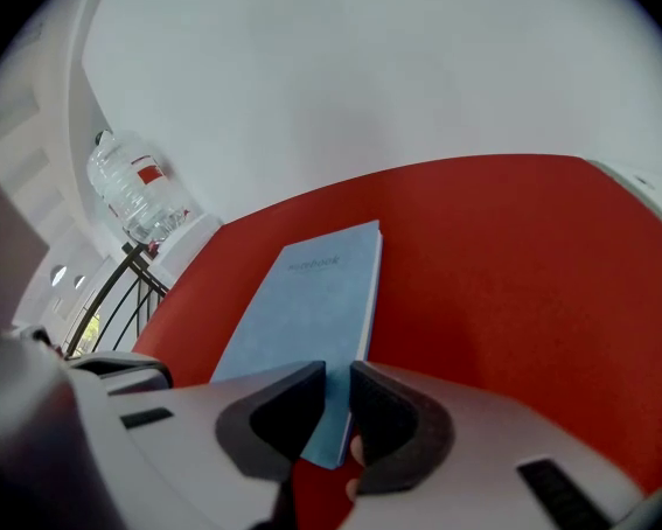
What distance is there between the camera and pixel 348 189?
370 mm

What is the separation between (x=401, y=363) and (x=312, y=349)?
0.067 metres

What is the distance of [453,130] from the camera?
271mm

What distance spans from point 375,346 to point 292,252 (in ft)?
0.544

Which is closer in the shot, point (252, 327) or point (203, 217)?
point (252, 327)

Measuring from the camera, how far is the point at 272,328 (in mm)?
154

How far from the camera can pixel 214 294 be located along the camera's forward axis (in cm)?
29.2

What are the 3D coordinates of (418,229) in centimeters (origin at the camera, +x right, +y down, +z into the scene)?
(10.4, -4.3, 19.7)

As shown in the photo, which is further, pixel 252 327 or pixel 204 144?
pixel 204 144

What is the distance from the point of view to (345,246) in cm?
19.1

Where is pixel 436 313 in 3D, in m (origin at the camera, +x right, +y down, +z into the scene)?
(0.082, 0.037, 0.123)

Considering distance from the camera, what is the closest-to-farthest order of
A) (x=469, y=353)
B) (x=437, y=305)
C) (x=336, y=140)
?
1. (x=469, y=353)
2. (x=437, y=305)
3. (x=336, y=140)

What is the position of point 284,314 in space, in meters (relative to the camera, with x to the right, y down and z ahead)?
(-0.044, 0.046, 0.159)

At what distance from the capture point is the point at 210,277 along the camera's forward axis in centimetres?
35.6

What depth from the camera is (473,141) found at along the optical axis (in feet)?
0.883

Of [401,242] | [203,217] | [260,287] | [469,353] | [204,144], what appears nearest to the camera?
[469,353]

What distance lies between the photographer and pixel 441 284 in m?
0.138

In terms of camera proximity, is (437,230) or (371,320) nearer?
(371,320)

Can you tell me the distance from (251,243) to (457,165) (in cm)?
46.0

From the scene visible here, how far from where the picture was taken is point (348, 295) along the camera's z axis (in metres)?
0.146

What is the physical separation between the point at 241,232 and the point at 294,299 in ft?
1.329

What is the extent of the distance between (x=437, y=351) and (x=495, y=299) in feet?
0.214

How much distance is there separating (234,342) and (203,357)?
0.266 feet
